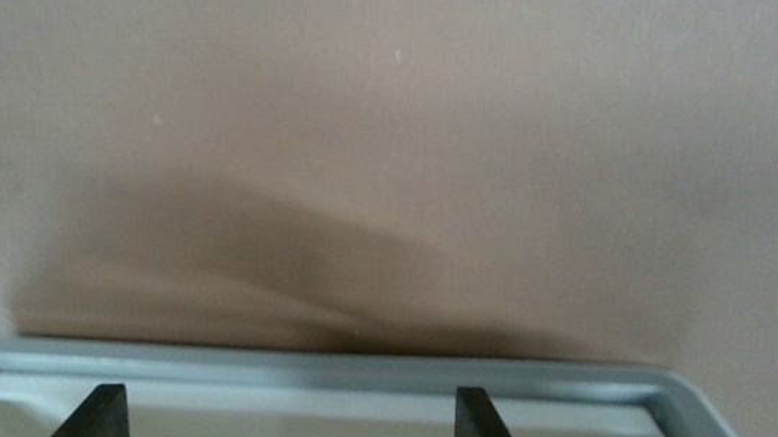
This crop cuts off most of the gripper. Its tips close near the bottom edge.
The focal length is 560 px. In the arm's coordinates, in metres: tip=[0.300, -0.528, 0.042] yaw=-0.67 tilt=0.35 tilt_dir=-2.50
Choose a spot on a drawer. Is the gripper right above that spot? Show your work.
Drawer: at (323, 366)
Where the gripper would land: (292, 418)
Gap right in the image ≈ 0.004 m
Gap up in the image ≈ -0.017 m, after correcting for the viewing angle (in raw pixels, the point is above the landing spot)
Image right, in the arm's axes = (cos(yaw), sin(yaw)) = (cos(-0.67), sin(-0.67)) = (0.784, -0.621)
Image up, in the arm's axes = (-sin(yaw), cos(yaw)) = (0.621, 0.784)
Move = gap right * image right + gap up * image up = 0.004 * (0.784, -0.621) + (-0.017) * (0.621, 0.784) = (-0.007, -0.016) m
Target = tip + move = (0.300, -0.528) + (-0.007, -0.016) = (0.293, -0.544) m
Length of the move = sqrt((-0.007)^2 + (-0.016)^2) = 0.017 m
Lined up (within 0.02 m)? 0.017 < 0.02, so yes
